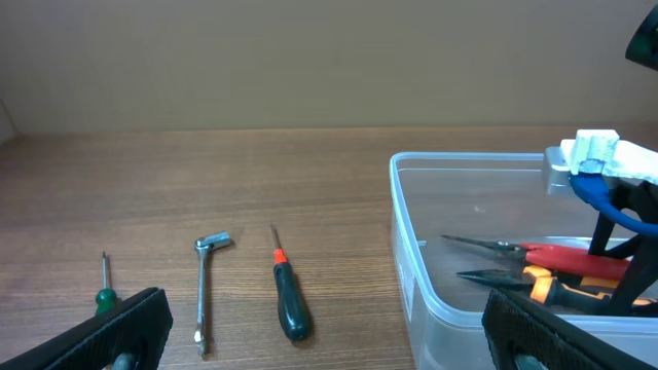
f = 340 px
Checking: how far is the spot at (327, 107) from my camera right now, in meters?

The camera sees the spot at (327, 107) at a depth of 0.605 meters.

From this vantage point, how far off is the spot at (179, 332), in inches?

The estimated depth of the spot at (179, 332) from the camera is 10.7 inches.

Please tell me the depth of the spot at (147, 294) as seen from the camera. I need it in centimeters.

Looking through the camera, the spot at (147, 294) is about 8.6 centimeters away.

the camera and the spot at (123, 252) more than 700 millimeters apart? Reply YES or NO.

NO

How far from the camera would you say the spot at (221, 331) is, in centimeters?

Relative to the camera, the spot at (221, 331) sits at a depth of 27.2 centimeters.

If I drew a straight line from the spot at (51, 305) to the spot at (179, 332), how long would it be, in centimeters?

distance from the spot at (51, 305) to the spot at (179, 332) is roughly 12.6 centimeters

